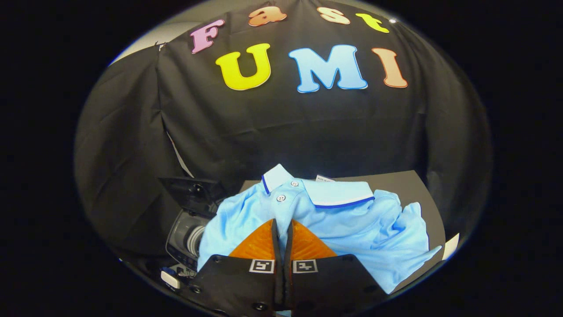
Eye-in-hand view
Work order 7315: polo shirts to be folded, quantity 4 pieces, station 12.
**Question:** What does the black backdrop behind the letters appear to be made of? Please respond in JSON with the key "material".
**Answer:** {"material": "fabric"}

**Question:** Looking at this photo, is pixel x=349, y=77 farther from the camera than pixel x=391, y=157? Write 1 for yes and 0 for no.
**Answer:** 0

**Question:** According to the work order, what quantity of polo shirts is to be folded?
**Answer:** The work order specifies a quantity of 4 pieces.

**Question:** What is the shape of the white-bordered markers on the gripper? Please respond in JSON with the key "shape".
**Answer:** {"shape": "rectangular"}

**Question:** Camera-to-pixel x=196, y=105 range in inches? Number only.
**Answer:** 28.1

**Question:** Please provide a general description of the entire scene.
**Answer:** A fisheye view shows a light blue garment with a white collar lying on a dark surface, with a gripper with orange fingers reaching towards it from the bottom of the image. Behind it hangs a black cloth bearing colourful letters that read "Fast UMI". The edges of the image are black because of the circular lens.

